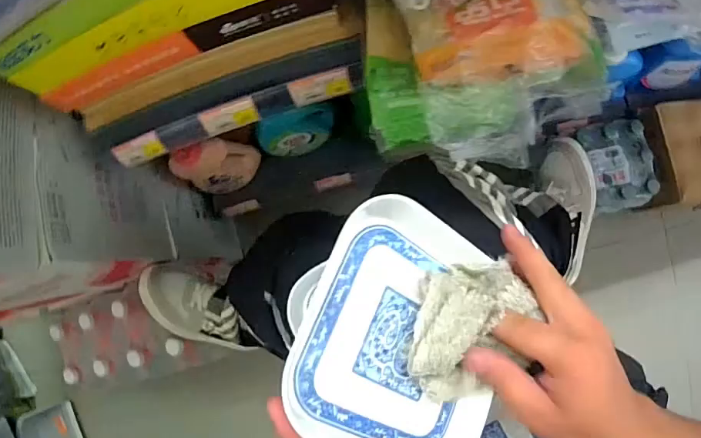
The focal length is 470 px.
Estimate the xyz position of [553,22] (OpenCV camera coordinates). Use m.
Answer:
(0.180, -0.184, 0.378)

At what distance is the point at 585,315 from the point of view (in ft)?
0.877

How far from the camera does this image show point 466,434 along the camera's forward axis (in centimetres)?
28.3

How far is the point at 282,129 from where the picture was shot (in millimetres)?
807

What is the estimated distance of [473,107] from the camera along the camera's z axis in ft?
1.430

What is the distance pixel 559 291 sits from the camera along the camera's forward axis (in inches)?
11.12

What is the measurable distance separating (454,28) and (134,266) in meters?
0.606

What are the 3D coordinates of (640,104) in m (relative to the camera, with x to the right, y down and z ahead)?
(0.590, -0.247, 0.826)

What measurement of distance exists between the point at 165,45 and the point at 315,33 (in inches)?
6.78

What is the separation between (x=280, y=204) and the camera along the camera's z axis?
0.946 m

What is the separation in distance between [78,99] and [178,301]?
0.391m

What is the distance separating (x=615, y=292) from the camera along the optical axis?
939 millimetres

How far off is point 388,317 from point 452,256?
6.1 centimetres

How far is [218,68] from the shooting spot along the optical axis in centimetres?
52.7

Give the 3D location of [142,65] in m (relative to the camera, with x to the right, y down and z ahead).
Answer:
(-0.224, -0.163, 0.451)

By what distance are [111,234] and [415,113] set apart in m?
0.495

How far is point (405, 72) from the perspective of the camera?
1.518 ft
